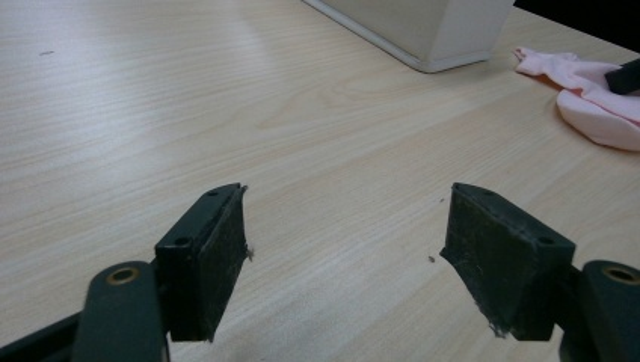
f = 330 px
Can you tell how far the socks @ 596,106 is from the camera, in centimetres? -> 26.9 centimetres
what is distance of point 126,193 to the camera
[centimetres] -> 15.6 centimetres
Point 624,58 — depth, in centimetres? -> 41.3 centimetres
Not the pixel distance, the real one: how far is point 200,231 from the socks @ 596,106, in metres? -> 0.332 metres
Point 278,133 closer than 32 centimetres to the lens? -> yes
